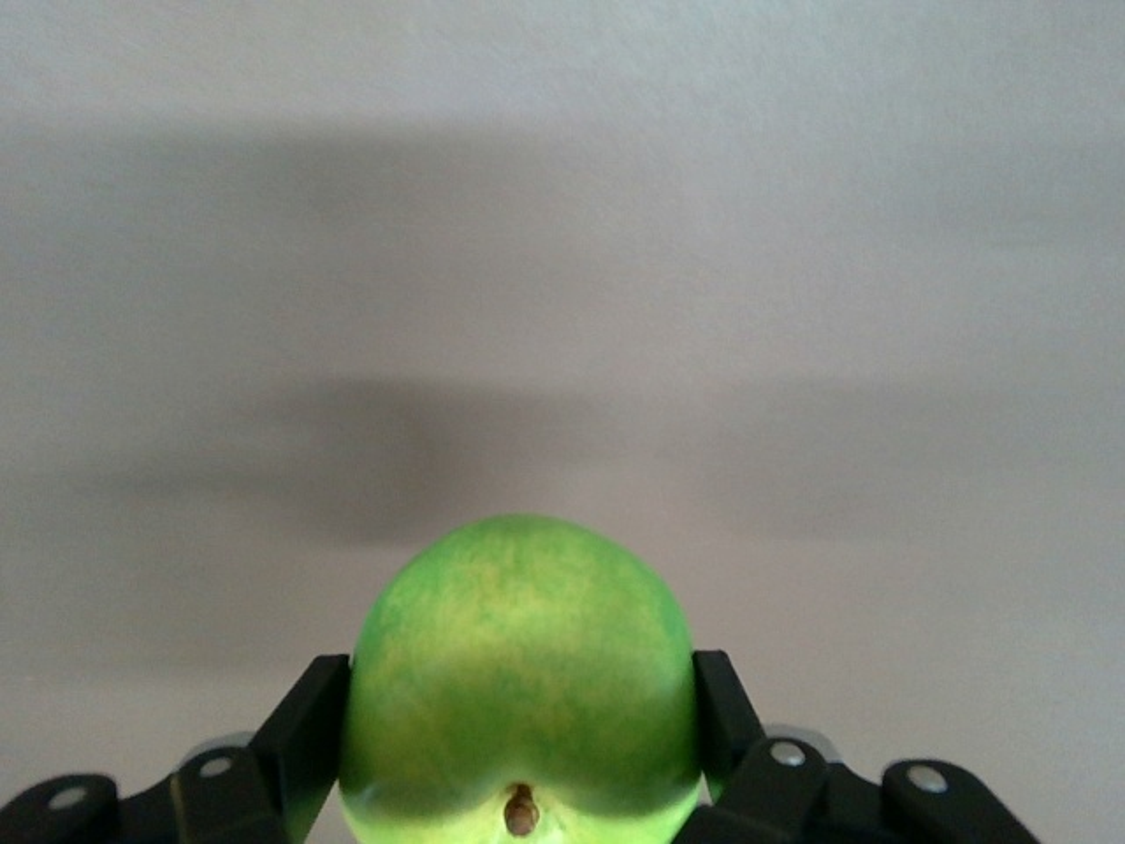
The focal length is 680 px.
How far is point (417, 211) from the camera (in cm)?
25.7
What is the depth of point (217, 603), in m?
0.335
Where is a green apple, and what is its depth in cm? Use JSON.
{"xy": [521, 698], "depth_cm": 12.3}
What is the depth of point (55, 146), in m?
0.242
